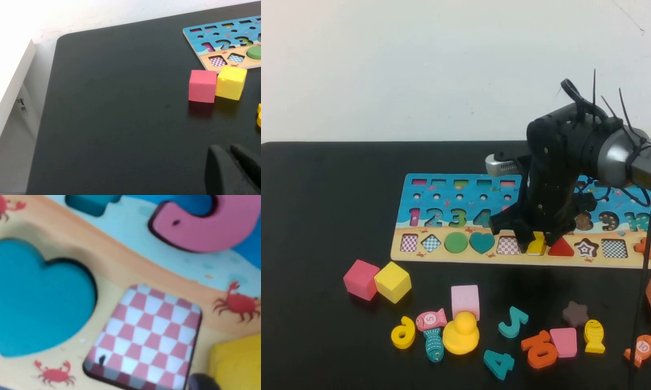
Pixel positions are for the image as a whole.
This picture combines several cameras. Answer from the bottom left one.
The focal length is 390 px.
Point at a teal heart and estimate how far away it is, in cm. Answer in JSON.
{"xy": [29, 294], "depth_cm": 9.0}
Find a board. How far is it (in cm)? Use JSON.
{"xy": [123, 269], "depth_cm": 9.4}
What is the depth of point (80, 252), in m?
0.093
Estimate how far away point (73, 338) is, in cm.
9.8
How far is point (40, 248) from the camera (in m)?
0.093
